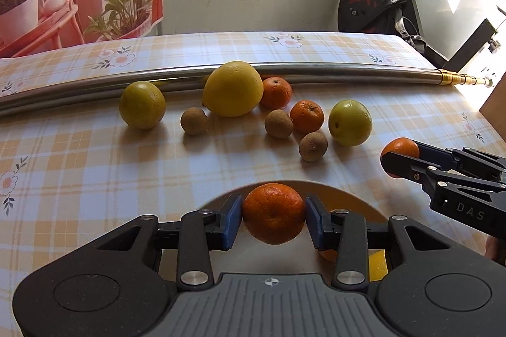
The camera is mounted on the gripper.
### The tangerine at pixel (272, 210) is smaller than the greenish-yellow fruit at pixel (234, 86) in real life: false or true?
true

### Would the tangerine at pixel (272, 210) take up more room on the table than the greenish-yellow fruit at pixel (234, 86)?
no

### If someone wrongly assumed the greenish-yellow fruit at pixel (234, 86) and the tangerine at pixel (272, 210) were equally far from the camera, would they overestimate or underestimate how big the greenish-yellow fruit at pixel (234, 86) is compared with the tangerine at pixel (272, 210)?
underestimate

